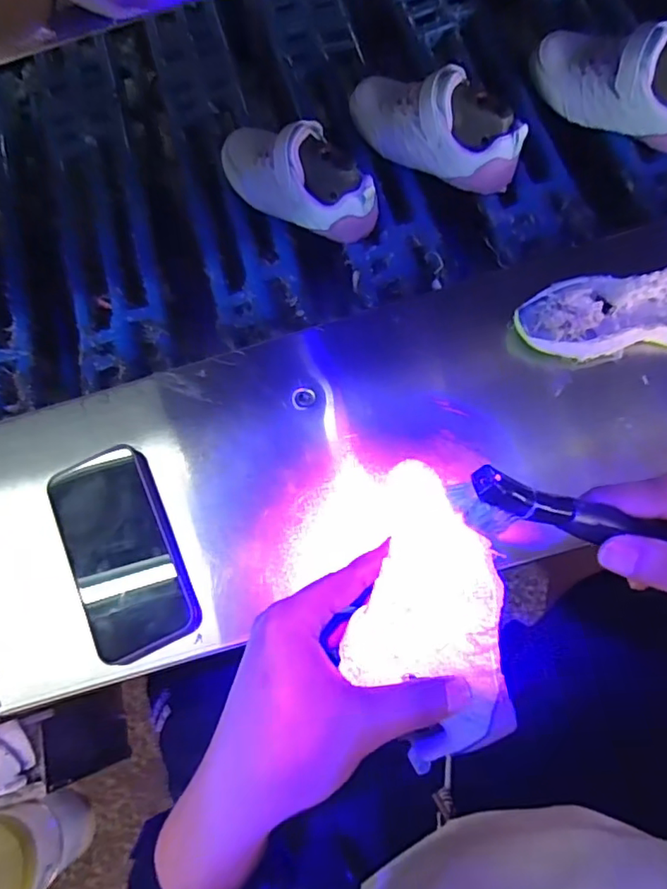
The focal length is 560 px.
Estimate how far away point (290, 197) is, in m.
0.513
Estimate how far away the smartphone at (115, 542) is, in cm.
44.9
